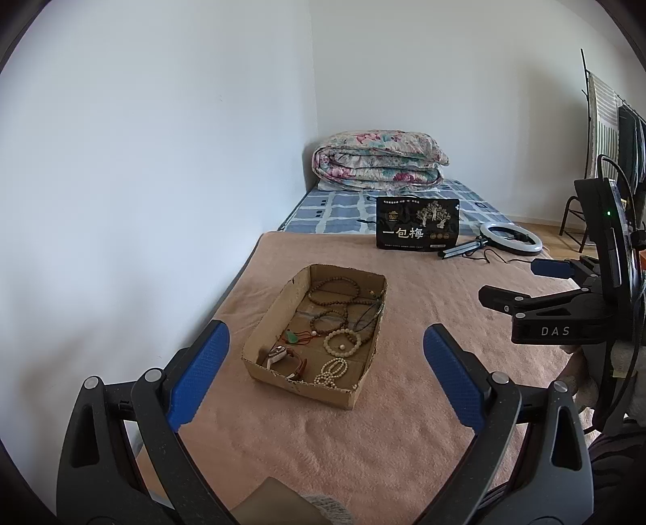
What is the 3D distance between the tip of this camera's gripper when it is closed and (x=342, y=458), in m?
0.24

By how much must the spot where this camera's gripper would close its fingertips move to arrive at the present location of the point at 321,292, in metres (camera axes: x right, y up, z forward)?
(-0.003, -0.044, 0.388)

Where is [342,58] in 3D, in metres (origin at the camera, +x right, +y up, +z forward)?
(0.134, 1.360, 1.329)

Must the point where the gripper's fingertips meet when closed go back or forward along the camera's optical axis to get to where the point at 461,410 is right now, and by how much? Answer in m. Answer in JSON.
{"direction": "back", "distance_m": 0.068}

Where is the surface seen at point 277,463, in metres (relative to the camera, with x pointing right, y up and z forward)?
(-0.057, -0.257, 0.222)

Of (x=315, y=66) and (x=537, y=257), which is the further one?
(x=315, y=66)

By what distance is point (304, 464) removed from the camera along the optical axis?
0.22 metres

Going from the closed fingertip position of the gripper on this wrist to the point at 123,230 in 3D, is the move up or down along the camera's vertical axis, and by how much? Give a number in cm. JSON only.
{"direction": "up", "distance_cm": 6.8}

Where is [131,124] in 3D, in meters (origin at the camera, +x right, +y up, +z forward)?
(-0.277, 0.188, 0.240)

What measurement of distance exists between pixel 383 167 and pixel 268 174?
2.303ft

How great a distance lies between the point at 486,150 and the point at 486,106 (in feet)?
1.14

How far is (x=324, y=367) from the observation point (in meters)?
0.35

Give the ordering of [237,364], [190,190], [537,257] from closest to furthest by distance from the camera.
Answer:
[237,364] → [190,190] → [537,257]

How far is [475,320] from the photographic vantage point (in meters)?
0.41

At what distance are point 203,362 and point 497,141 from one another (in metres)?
2.13

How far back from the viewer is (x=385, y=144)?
1157mm

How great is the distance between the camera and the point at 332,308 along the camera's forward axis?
0.47 meters

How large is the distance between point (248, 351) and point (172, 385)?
0.954ft

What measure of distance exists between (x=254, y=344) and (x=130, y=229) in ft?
0.83

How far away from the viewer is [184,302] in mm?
406

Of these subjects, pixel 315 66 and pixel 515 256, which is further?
pixel 315 66

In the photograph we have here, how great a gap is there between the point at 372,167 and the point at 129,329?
4.134ft

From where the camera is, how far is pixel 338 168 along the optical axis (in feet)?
4.11

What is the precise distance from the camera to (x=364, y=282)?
48.6 centimetres

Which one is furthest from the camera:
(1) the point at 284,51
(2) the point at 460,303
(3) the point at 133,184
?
(1) the point at 284,51

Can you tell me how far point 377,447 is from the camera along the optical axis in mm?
238

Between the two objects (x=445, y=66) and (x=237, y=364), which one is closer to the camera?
(x=237, y=364)
